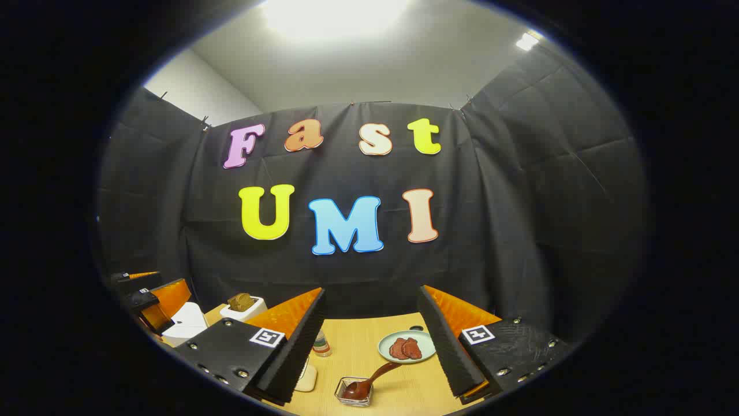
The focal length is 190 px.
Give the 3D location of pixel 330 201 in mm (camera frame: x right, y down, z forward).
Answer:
(-214, -64, 961)

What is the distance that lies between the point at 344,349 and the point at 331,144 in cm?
116.7

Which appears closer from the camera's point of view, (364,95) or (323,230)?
(323,230)

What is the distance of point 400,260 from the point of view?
93.7cm

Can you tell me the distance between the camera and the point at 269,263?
85.6 centimetres

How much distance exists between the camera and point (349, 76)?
1.79 meters

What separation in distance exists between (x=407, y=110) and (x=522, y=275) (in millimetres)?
1446

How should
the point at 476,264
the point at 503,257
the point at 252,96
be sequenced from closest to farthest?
the point at 503,257 → the point at 476,264 → the point at 252,96

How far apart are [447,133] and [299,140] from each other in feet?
3.33

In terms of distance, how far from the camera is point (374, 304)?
884 millimetres

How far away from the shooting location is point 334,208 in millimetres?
957

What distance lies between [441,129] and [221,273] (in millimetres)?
1776

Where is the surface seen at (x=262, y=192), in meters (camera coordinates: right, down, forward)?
(-0.602, -0.129, 0.897)

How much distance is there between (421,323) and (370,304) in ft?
1.05

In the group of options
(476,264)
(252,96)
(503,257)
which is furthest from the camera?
(252,96)

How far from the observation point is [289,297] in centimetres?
84.2

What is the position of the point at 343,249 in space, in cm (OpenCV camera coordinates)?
(-14.2, 21.2, 92.0)

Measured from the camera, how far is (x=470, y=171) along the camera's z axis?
108.9cm

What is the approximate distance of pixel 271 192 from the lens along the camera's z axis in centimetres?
91.4

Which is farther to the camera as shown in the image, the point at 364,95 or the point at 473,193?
the point at 364,95

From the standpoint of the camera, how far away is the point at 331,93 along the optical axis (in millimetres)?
2063

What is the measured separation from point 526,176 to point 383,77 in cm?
223.4

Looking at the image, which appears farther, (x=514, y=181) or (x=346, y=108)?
(x=346, y=108)
